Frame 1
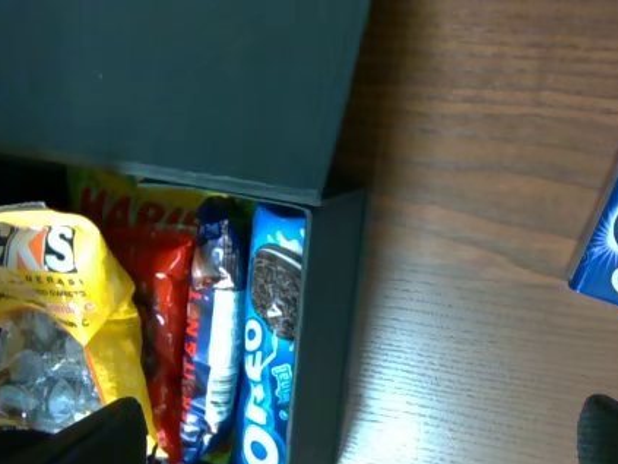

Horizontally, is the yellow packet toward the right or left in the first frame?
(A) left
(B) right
A
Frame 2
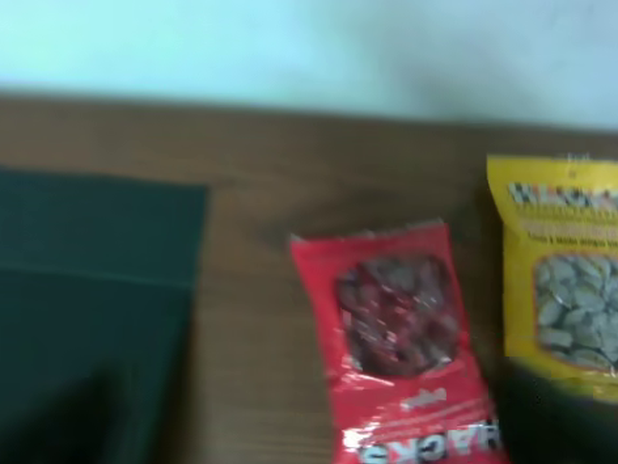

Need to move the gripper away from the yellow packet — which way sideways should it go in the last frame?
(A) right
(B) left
B
